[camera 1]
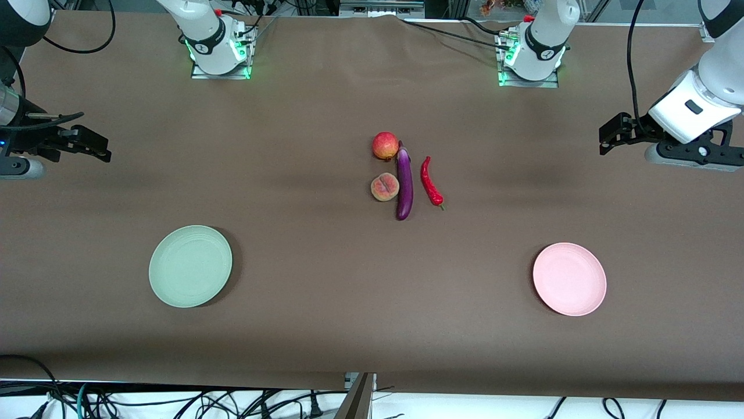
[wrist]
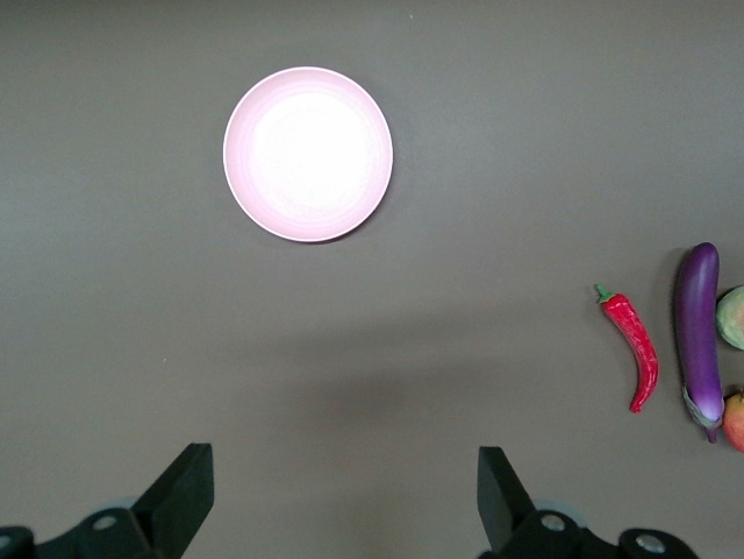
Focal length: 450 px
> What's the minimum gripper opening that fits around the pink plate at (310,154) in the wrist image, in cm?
19.7 centimetres.
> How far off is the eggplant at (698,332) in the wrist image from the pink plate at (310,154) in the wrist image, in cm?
50.8 centimetres.
